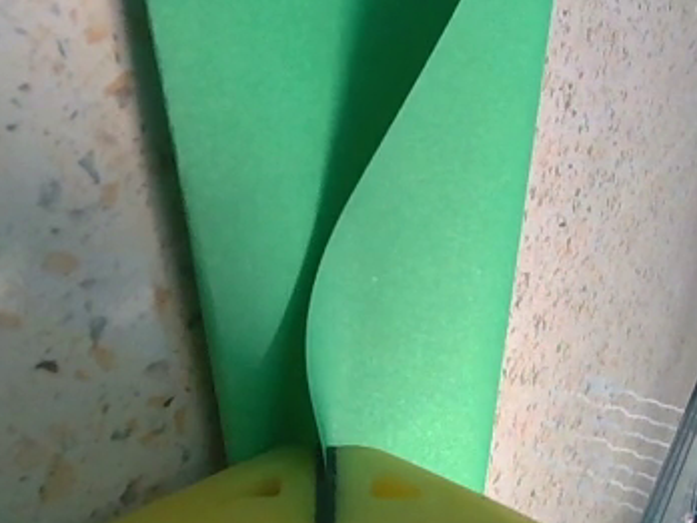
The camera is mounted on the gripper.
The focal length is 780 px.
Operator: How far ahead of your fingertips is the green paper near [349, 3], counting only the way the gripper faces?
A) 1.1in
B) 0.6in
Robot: B) 0.6in
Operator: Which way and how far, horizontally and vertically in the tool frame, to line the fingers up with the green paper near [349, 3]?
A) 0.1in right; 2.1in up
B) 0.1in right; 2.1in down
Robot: A) 0.1in right; 2.1in up
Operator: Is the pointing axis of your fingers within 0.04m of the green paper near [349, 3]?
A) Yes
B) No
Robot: B) No
